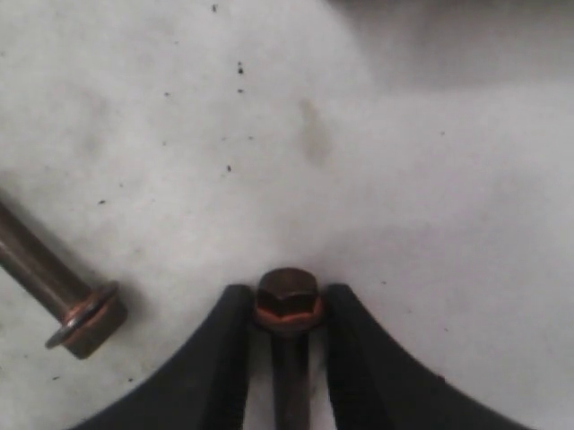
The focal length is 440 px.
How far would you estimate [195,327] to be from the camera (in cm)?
12.0

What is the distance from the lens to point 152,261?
4.49 inches

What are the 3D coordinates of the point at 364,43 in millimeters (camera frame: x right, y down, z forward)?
(19, -37, 107)

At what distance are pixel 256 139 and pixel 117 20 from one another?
0.041m

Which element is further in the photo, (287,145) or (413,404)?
(287,145)

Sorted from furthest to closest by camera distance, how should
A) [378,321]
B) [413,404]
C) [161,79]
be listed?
[378,321], [161,79], [413,404]

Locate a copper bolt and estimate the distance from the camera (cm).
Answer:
(288, 302), 10.6 cm

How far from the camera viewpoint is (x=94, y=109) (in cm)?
10.4

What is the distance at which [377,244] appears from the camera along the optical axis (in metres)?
0.119

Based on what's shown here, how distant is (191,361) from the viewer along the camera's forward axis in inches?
3.11

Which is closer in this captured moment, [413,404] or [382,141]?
[413,404]

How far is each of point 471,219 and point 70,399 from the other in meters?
0.120

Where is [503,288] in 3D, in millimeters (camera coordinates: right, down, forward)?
(62, 26, 127)

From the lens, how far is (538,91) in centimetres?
11.4

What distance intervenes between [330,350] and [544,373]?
0.075 m

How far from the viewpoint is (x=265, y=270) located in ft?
0.387

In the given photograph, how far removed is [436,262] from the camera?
12.3 cm

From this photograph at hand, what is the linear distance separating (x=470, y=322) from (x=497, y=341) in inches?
0.45
